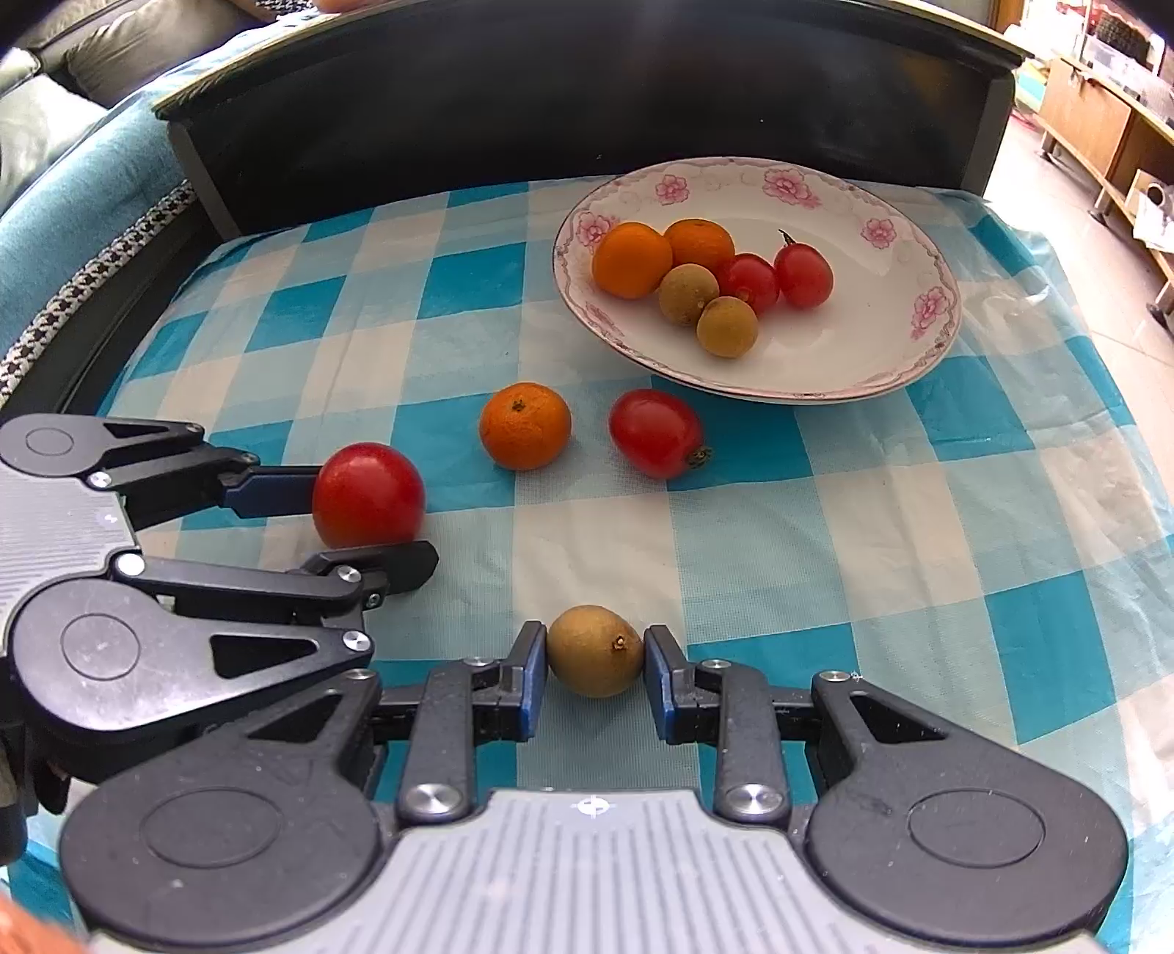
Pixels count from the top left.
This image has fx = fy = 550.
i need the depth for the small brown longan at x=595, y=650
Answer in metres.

0.133m

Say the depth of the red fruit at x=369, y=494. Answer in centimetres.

16.7cm

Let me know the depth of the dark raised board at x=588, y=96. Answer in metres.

0.264m

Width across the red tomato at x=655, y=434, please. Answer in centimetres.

2.9cm

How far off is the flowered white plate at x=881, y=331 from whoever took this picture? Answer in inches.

8.3in

